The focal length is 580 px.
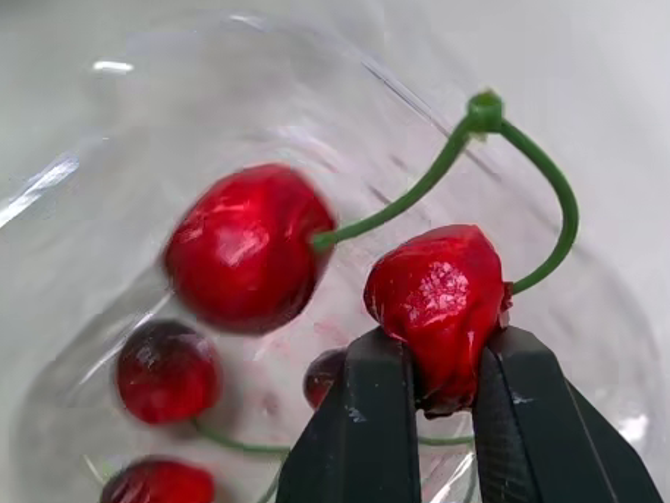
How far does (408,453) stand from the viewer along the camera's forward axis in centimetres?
6.3

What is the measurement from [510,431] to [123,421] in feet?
0.501

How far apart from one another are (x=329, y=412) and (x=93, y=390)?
0.452 ft

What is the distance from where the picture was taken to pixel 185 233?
3.77 inches

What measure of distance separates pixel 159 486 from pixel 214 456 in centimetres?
2.2

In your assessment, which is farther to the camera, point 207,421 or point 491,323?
point 207,421

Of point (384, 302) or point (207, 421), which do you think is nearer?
point (384, 302)

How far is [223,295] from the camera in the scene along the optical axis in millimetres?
93

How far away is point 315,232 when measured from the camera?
0.100 metres

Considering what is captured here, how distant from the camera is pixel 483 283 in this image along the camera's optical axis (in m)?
0.089

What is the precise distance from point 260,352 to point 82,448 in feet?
0.205

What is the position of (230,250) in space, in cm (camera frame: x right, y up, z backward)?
(-1.6, 0.0, -9.2)

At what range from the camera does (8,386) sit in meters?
0.190

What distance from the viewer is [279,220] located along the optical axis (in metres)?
0.094

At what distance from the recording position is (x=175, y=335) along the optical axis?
18.3cm

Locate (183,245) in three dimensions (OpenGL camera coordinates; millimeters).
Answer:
(-24, 1, -95)

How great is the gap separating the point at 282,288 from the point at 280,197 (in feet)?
0.049

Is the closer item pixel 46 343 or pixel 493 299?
pixel 493 299

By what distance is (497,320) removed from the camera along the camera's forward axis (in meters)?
0.091

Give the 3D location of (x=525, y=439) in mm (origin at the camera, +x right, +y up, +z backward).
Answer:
(22, -22, -64)

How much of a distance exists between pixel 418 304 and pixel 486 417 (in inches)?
0.79
